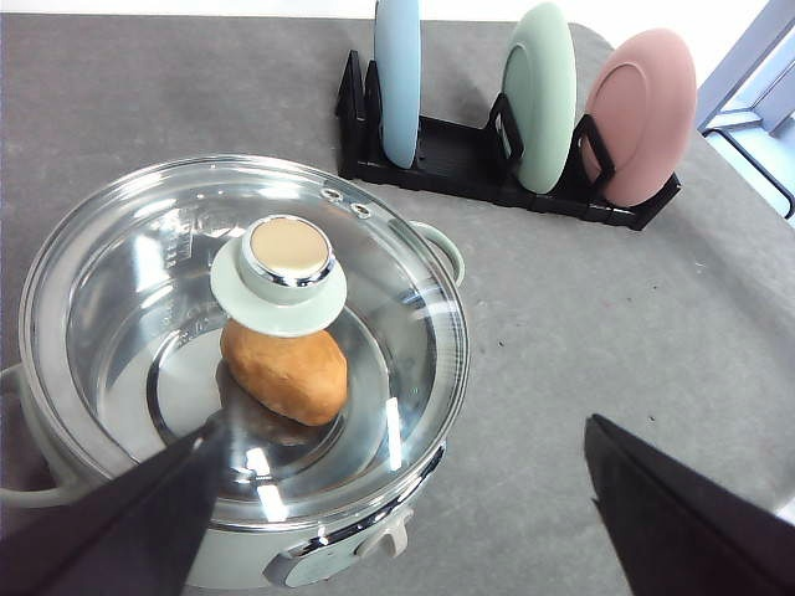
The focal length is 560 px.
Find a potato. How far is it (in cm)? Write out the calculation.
Location: (296, 375)
Endpoints: (229, 367), (346, 381)
Span in pixels = √((346 − 229)² + (381 − 367)²) = 118 px
Physical span ≈ 7.6 cm
Distance = focal length × physical span ÷ span in pixels = 560 × 7.6 ÷ 118 = 36.1 cm
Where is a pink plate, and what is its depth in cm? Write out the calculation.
Location: (641, 99)
Endpoints: (628, 40), (661, 186)
Span in pixels = √((661 − 628)² + (186 − 40)²) = 150 px
Physical span ≈ 17.4 cm
Distance = focal length × physical span ÷ span in pixels = 560 × 17.4 ÷ 150 = 65.0 cm
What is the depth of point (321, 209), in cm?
39.5
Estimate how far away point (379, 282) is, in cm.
42.0
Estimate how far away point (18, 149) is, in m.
0.51
